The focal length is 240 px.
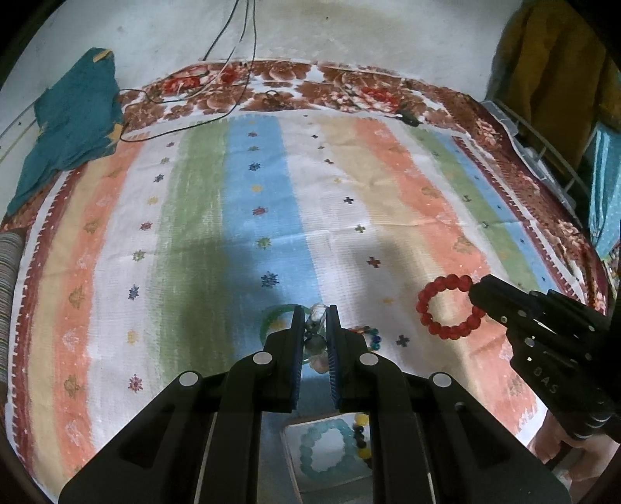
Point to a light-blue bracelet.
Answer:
(324, 450)

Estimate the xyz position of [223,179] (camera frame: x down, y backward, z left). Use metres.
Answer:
(-0.134, -0.382, 0.159)

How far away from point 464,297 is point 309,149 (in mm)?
405

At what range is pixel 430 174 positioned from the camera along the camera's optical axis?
48.7 centimetres

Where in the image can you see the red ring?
[446,306]

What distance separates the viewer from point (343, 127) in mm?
540

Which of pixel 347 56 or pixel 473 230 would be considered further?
pixel 347 56

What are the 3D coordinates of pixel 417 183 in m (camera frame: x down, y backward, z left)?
(-0.151, -0.451, -0.215)

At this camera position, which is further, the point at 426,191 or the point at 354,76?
the point at 354,76

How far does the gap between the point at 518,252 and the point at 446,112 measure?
65.0 centimetres

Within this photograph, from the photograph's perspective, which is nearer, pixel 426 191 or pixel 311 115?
pixel 426 191

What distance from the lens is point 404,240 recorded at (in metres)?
0.36

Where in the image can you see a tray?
(295, 458)

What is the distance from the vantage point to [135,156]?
1.290 ft

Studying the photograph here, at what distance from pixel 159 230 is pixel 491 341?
0.54 m

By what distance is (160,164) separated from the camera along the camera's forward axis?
0.38 metres

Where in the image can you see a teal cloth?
(74, 128)

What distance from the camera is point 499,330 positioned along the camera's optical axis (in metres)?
0.29

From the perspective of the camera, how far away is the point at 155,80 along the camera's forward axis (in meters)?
0.54

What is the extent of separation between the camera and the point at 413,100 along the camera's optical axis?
0.69m

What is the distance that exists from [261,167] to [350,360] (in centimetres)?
40.4
